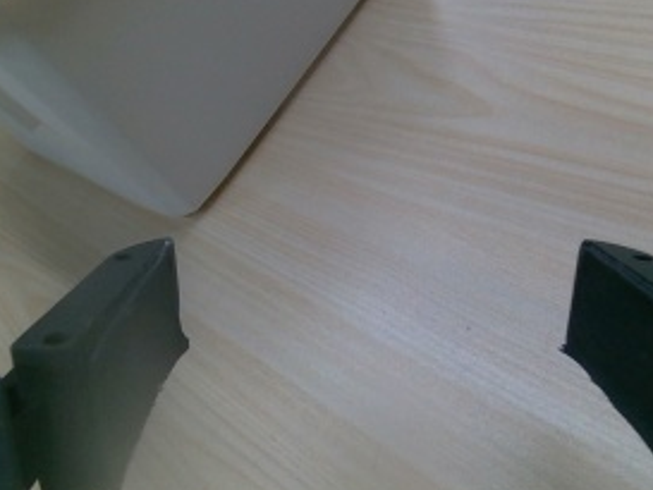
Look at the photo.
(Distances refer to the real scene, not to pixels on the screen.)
* **the spot at pixel 620,335 distance from the spot at pixel 606,149:** 12.4 cm
* **sensor-to-spot at pixel 127,49 distance:** 17.1 cm
* **bin position in the image:** 154,56
